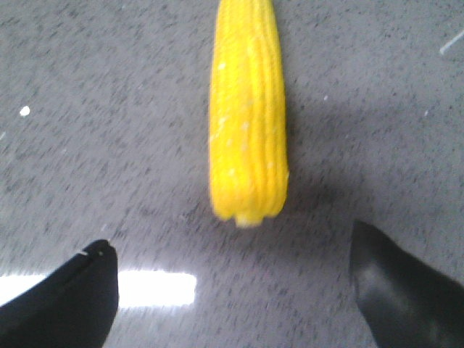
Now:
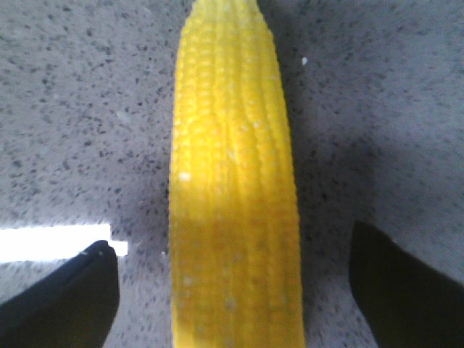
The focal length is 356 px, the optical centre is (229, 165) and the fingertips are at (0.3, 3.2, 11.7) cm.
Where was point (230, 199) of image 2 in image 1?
[245, 79]
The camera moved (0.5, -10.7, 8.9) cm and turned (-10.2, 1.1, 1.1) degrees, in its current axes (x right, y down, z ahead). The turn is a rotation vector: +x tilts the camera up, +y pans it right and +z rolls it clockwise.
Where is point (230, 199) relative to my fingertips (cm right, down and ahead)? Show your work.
Match in image 1: (245, 79)
Lens distortion: small
Without the rotation = (245, 79) rotated by (10.2, -1.1, -1.1) degrees = (237, 8)
Parallax in y = 8 - 199 = -191 px
Pixels from centre = 8 - 165 = -157 px
Depth = (focal length × move down - pixels from centre × move ahead) / parallax = (356 × (-10.7) - (-157) × 8.9) / (-191) = (-3809.2 - (-1397.3)) / (-191) = -2411.9 / (-191) = 12.6 cm
Right of the camera = (x - centre x) × depth / focal length = (230 - 229) × 12.6 / 356 = 0.0 cm
Down from the camera = (y - centre y) × depth / focal length = (199 - 165) × 12.6 / 356 = 1.2 cm
From the fingertips = (right, down, depth) - fingertips = (0.0, 1.2, 12.6) - (0.3, 3.2, 11.7) = (-0.3, -2.0, 0.9) cm
Between the fingers? no
